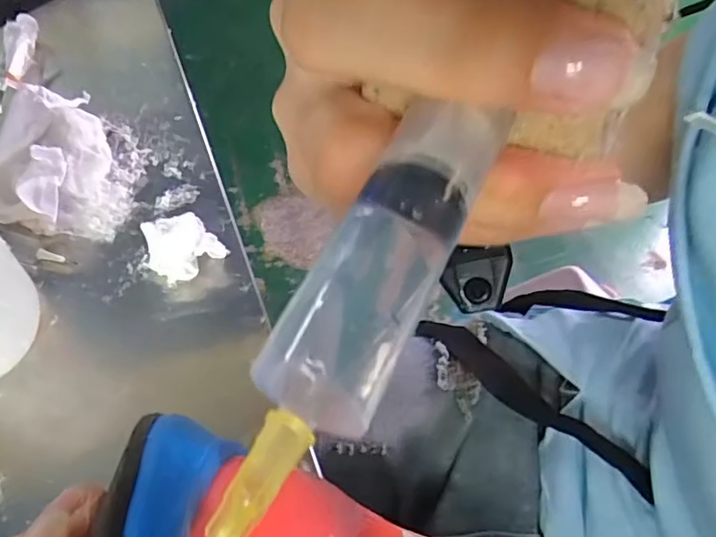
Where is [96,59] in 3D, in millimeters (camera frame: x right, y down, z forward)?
(-268, -212, 534)

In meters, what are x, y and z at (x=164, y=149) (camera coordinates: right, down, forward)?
(-0.152, -0.092, 0.409)

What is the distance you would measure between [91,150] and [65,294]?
0.10 meters

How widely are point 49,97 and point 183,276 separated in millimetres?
158

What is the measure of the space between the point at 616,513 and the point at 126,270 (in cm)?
35.6

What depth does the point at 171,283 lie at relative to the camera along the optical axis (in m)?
0.35

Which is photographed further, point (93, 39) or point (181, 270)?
point (93, 39)

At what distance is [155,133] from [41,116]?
0.09 meters

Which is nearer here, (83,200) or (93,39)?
(83,200)

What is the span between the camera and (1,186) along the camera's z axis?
1.105ft

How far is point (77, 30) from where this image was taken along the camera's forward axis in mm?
513

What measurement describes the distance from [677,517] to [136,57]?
1.876ft

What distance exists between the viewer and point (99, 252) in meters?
0.36

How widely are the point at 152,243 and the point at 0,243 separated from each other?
0.09 m

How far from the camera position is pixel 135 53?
54.1cm

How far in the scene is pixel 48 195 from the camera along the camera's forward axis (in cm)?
33.5

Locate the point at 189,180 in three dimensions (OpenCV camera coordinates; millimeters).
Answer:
(-128, -66, 400)

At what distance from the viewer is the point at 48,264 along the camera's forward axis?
346 mm

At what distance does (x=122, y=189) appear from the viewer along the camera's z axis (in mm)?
380

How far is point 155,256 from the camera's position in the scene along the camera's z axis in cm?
34.5
